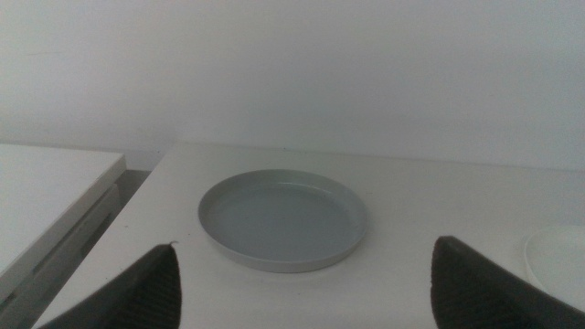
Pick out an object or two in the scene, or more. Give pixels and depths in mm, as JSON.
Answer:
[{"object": "grey-blue bowl", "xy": [281, 219], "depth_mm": 462}]

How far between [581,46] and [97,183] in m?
0.658

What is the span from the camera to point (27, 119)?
0.640 meters

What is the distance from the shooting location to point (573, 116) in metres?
0.598

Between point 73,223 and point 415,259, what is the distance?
1.226 ft

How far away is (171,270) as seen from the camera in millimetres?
111

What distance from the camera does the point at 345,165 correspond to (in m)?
0.603

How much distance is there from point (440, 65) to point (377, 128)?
122 mm

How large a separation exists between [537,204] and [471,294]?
51.5cm

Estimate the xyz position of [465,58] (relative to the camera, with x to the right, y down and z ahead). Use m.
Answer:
(0.237, -0.146, 0.569)

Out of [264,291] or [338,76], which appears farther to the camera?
[338,76]

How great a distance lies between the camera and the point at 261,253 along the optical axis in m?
0.408

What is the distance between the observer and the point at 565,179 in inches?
23.67

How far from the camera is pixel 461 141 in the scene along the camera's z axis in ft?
2.047

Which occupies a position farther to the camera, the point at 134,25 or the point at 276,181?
the point at 134,25

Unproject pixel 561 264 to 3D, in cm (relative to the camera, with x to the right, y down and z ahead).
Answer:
(27.0, 10.0, 41.7)

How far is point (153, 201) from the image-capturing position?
484 millimetres

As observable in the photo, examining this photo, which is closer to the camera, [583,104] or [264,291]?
[264,291]
